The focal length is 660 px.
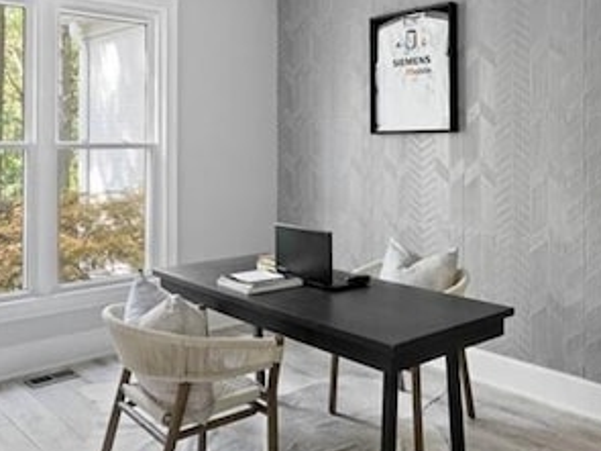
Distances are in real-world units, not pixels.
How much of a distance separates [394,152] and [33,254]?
231 cm

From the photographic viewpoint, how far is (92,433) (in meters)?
3.09

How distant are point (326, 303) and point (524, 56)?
1875mm

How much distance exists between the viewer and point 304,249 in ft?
9.75

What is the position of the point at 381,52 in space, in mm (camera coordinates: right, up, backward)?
(523, 1128, -4218)

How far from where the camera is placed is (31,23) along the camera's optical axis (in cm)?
370

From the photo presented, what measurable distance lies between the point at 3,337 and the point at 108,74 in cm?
173

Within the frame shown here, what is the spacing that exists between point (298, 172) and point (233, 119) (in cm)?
63

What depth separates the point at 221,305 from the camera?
9.22 ft

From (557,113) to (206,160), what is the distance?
2324 millimetres

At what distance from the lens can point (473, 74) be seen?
3.78 meters

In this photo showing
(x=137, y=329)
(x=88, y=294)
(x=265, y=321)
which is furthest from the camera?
(x=88, y=294)

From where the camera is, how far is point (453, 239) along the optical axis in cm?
397

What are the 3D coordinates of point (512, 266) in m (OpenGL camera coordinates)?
(1.16, -0.21, -3.72)

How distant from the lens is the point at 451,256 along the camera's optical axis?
3154 millimetres

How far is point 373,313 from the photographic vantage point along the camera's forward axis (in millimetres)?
2492

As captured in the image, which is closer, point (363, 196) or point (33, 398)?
point (33, 398)

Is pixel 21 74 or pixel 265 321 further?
pixel 21 74

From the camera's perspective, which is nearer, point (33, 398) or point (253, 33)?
point (33, 398)

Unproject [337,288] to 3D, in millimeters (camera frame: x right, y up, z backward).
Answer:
(150, -260, -2846)

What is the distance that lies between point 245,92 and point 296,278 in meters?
2.22

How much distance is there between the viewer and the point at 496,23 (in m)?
3.65

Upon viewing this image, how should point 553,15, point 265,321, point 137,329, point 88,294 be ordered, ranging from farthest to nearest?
point 88,294 → point 553,15 → point 265,321 → point 137,329
